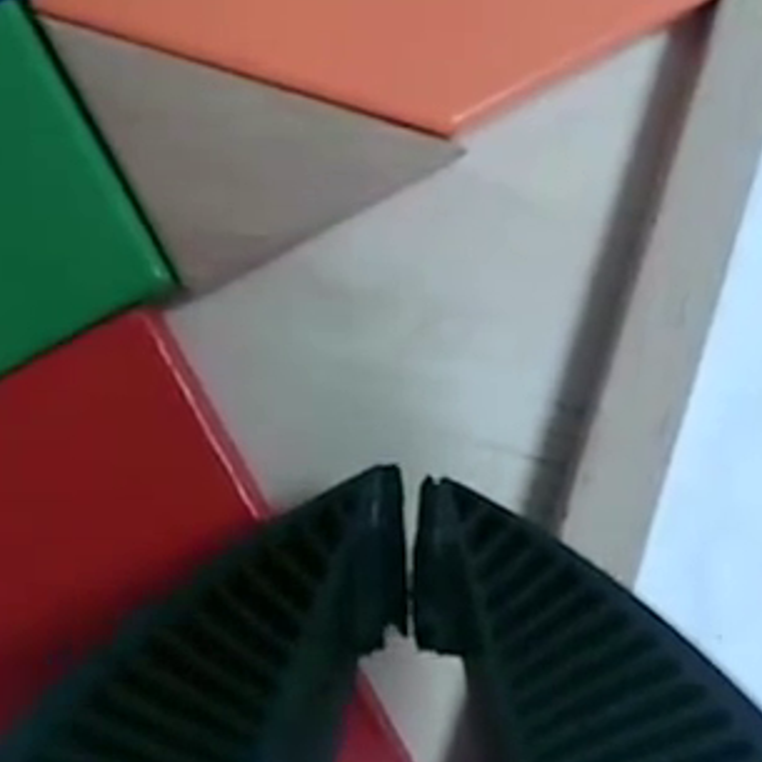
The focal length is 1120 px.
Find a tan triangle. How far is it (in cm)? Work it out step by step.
Location: (241, 168)
Edge pixels: (190, 288), (254, 80)
Apparent size = sqrt((254 - 190)**2 + (288 - 80)**2) = 218 px
Physical size ~ 2.6 cm
Depth = focal length * physical size / apparent size = 1120 * 2.6 / 218 = 13.4 cm
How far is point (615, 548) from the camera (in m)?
0.138
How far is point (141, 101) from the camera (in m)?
0.133
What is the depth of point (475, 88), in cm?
13.6
